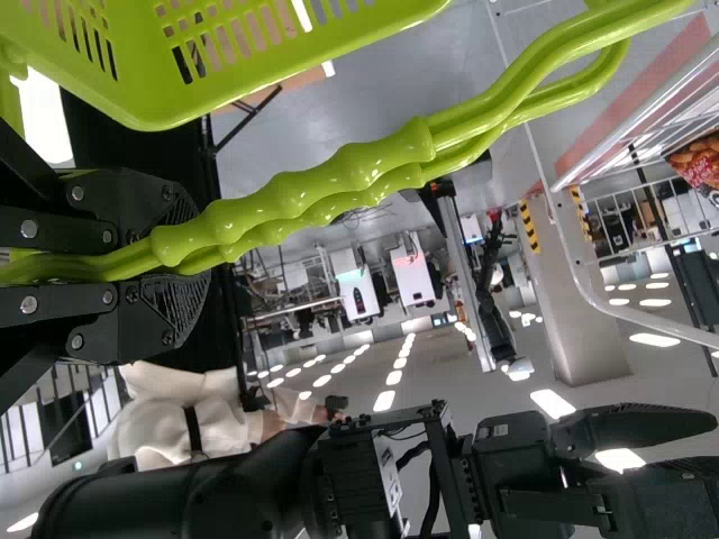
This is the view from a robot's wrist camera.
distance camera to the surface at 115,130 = 127 cm
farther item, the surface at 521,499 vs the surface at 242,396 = the surface at 242,396
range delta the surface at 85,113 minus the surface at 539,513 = 101 cm
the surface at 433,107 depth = 242 cm
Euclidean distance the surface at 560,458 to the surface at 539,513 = 3 cm
